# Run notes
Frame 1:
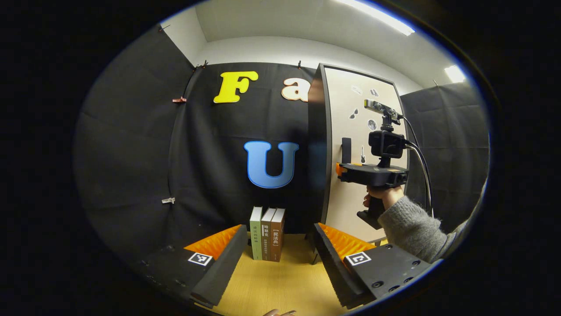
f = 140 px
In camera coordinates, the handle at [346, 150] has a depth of 386 mm.
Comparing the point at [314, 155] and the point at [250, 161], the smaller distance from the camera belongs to the point at [314, 155].
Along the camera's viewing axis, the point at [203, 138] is 762 mm out.
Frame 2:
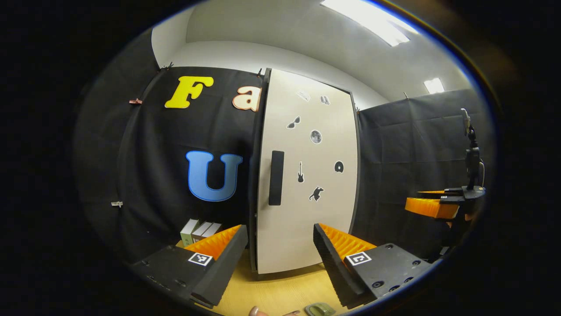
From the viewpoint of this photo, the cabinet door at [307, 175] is 406 mm away.
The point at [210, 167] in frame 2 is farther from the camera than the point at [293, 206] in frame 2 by 326 mm.
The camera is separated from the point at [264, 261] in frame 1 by 470 mm.
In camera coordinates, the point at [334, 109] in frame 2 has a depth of 464 mm.
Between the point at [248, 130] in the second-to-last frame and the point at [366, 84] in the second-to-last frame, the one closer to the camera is the point at [366, 84] in the second-to-last frame.
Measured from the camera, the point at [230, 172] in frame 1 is 800 mm away.
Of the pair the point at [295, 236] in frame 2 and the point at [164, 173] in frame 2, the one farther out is the point at [164, 173] in frame 2.
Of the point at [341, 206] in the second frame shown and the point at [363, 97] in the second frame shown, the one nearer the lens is the point at [341, 206] in the second frame shown.
